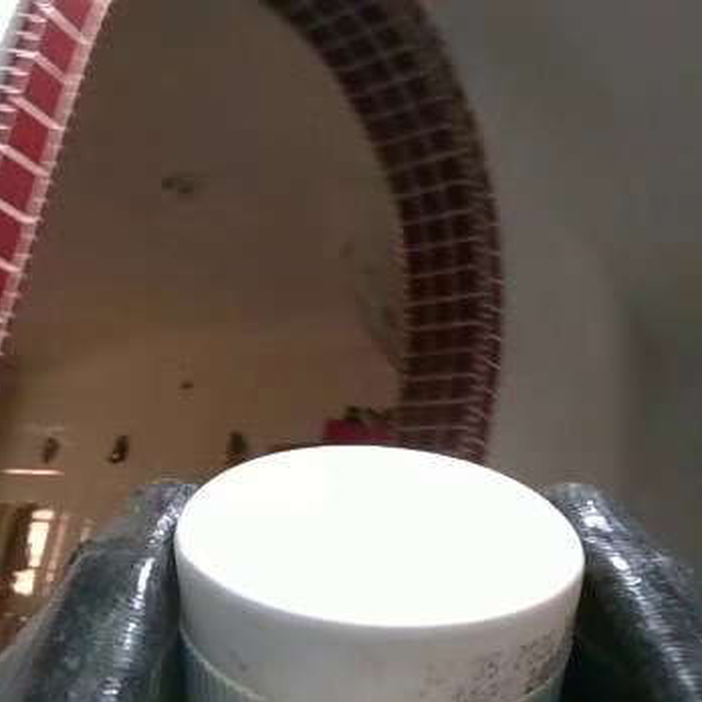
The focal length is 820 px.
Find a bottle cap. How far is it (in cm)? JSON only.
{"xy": [382, 594], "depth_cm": 6.5}
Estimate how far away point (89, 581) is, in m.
0.071
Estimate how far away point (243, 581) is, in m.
0.067
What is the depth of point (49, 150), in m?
0.841
